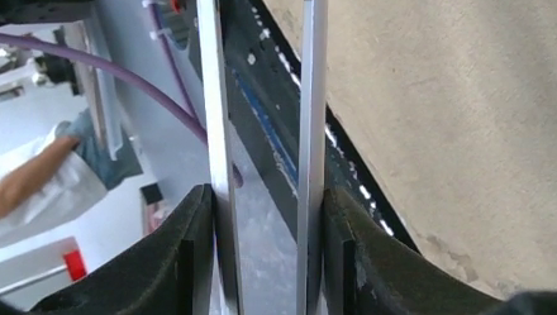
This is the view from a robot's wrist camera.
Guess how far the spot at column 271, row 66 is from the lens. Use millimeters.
I'd say 320 millimeters.
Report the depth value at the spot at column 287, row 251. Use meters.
0.391 meters.
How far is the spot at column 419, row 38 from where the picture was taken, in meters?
Approximately 0.202 meters.
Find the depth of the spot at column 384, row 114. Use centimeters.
The camera is 24.0 centimeters from the spot at column 384, row 114.
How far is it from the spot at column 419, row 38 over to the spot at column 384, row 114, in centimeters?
4.6 centimeters
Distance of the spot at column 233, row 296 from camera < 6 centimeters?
no
